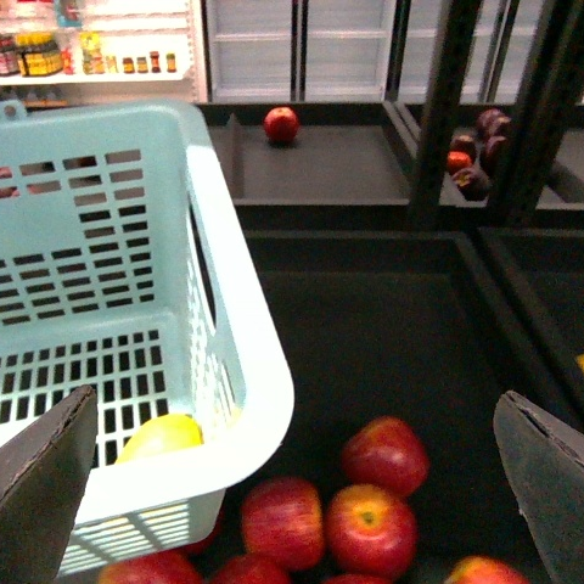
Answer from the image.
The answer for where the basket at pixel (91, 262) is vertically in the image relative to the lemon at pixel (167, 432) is up.
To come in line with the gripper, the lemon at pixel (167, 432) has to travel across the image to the right.
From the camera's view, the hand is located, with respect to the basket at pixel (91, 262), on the right.
